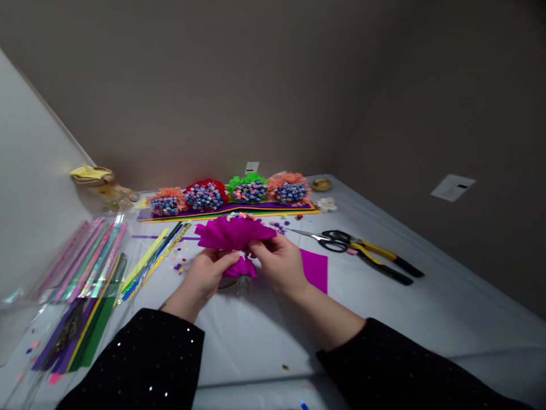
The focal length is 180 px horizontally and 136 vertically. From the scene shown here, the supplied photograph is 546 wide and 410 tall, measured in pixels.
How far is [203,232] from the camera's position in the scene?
0.27 meters

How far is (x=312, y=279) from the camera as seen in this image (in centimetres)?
37.9

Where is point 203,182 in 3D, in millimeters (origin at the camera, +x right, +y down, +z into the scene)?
(-185, -81, 460)

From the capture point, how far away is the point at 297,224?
1.642 feet

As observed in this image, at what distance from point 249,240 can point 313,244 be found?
0.22 meters

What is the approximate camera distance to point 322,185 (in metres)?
0.62

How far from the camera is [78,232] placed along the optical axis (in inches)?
13.37

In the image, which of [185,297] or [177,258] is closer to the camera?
[185,297]

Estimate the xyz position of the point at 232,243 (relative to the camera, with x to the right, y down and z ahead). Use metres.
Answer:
(-0.061, 0.079, 0.269)

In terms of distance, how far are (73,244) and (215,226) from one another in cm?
39.6

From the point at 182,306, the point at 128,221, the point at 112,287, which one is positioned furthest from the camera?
the point at 128,221

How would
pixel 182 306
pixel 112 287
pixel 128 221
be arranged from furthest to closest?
1. pixel 128 221
2. pixel 112 287
3. pixel 182 306

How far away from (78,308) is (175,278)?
0.18 meters

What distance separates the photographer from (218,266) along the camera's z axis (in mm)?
267

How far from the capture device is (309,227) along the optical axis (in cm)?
49.6

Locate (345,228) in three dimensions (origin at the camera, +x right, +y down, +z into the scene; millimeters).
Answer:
(164, 77, 505)

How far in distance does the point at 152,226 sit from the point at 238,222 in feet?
1.01

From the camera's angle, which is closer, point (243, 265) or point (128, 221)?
point (243, 265)

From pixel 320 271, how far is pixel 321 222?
0.548 ft

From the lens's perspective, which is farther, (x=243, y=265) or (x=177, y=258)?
(x=177, y=258)

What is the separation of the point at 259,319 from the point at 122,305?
0.25 m

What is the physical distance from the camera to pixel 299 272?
0.28 meters

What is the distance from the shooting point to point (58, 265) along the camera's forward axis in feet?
0.90
